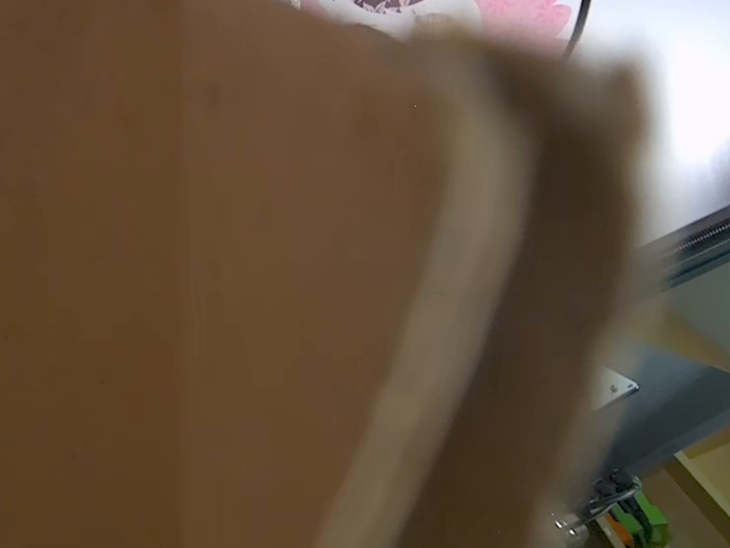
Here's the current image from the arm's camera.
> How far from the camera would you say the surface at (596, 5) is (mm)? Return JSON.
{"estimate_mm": 701}
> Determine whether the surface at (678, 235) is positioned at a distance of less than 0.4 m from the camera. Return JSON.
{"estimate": false}
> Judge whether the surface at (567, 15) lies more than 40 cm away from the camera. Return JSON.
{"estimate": true}
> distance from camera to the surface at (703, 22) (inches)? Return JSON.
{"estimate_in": 29}
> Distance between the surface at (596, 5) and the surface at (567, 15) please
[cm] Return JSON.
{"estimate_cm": 3}
